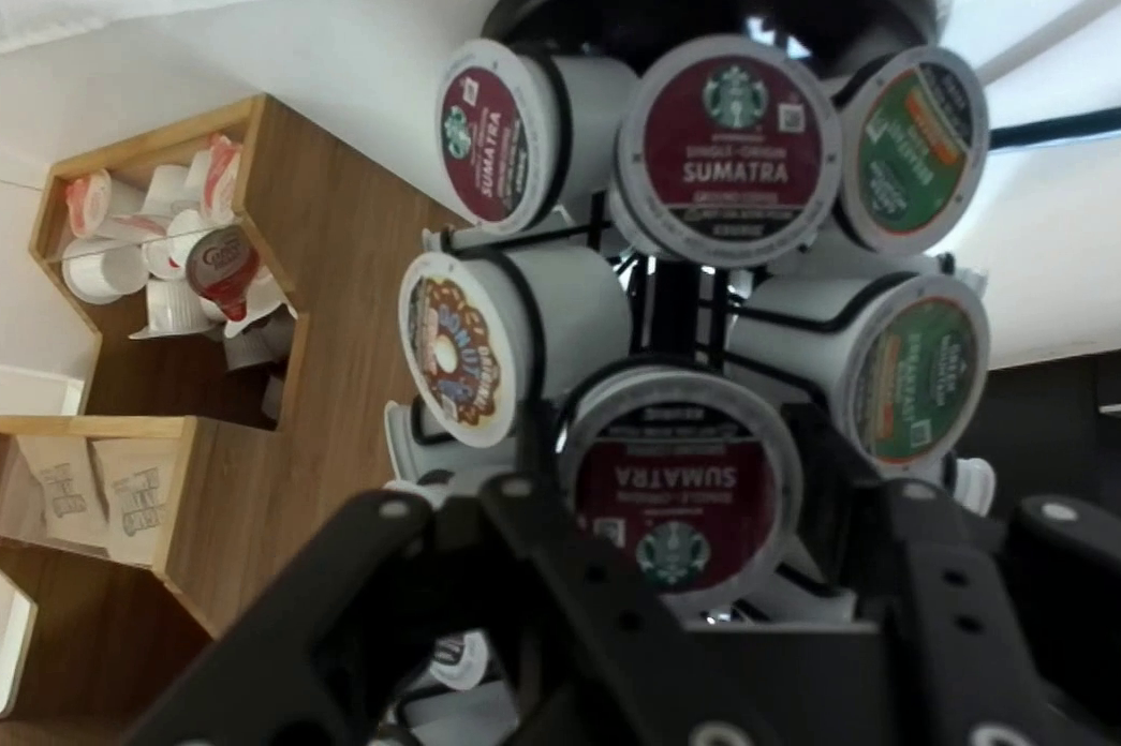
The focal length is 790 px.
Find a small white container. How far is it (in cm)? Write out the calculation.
Pixel: (503, 117)
Edges: (515, 231), (541, 57)
Span in pixels = sqrt((541 - 515)**2 + (231 - 57)**2) = 176 px
Actual span ~ 3.9 cm
Distance from the camera = focal length * actual span / span in pixels = 790 * 3.9 / 176 = 17.5 cm
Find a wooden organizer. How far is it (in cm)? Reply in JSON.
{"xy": [332, 213], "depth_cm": 34.9}
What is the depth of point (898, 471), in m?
0.193
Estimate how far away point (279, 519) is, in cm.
32.0
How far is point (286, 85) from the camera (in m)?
0.305
